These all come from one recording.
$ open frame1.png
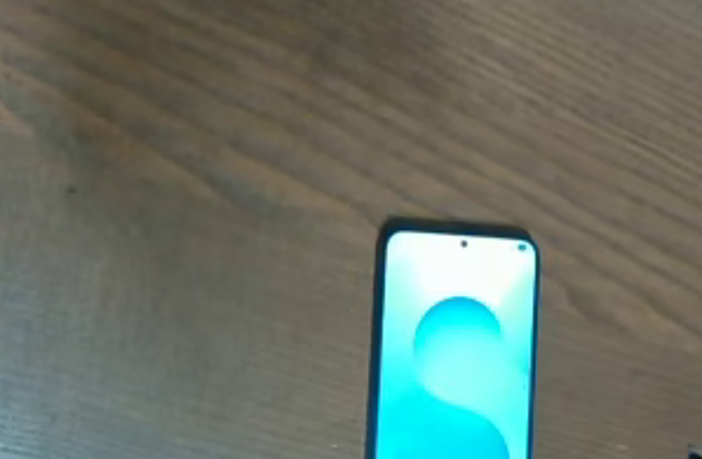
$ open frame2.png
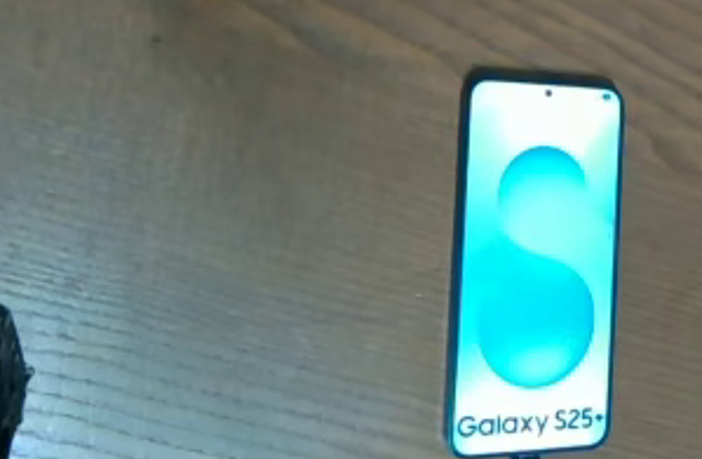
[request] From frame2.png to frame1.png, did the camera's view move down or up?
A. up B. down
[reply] A
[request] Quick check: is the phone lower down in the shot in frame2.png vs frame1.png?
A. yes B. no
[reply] B
